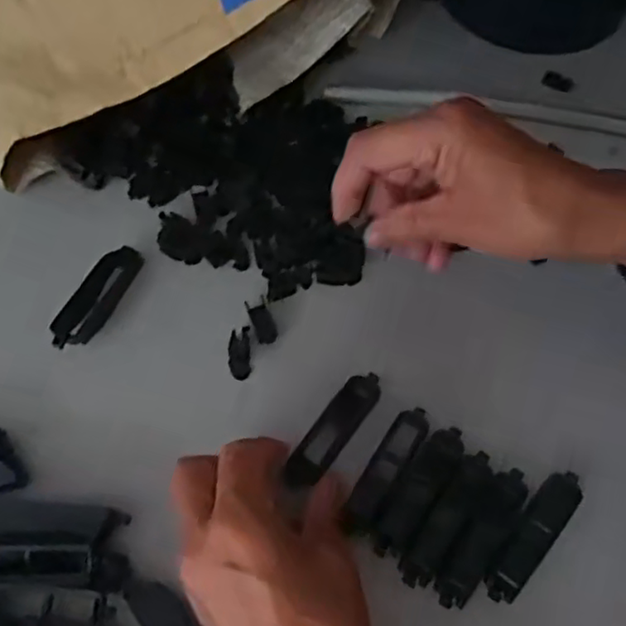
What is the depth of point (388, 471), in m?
0.331
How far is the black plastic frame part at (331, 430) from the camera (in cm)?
34.6
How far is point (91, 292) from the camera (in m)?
0.369
